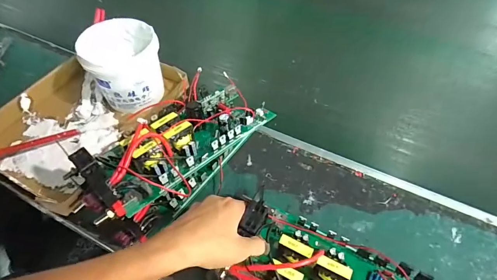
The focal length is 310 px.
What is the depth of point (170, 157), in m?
0.39
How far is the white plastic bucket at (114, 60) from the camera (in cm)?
54.4
